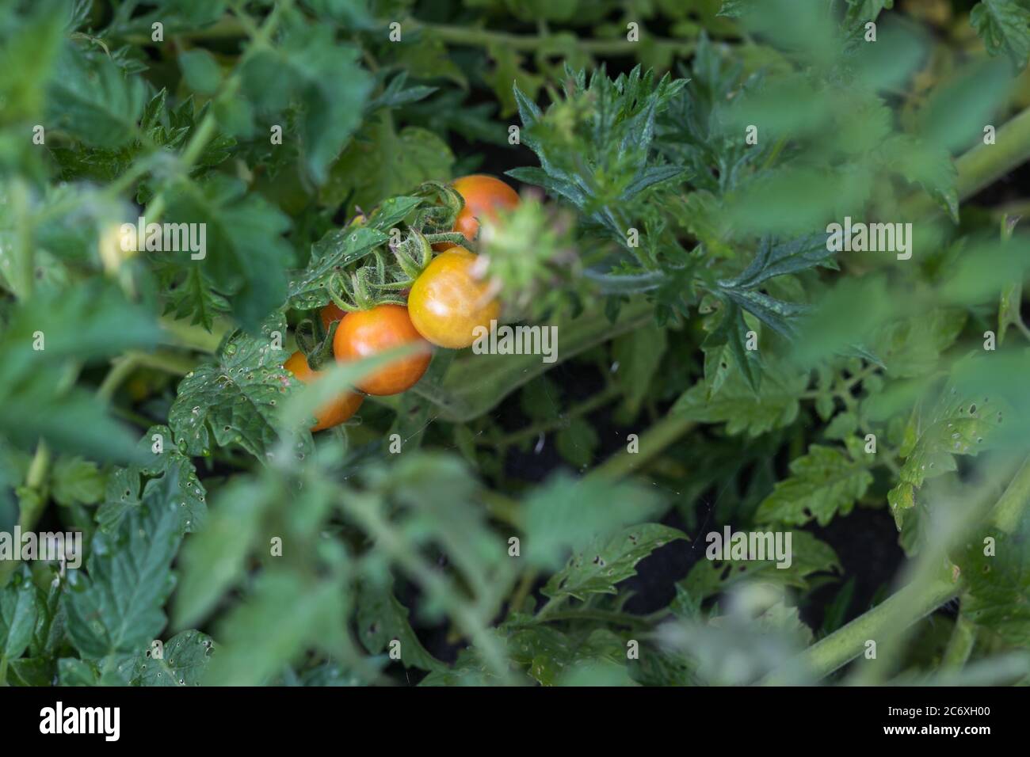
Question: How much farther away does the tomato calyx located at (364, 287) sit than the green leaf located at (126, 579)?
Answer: Something like 3.4 inches.

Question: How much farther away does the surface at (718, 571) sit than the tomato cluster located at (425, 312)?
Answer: Something like 4.4 inches.

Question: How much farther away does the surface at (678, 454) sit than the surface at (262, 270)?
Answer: Something like 12.5 inches.

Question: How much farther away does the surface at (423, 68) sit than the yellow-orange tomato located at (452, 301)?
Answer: Something like 7.5 inches.

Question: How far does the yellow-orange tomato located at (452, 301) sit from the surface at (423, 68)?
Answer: 8.8 inches or so.

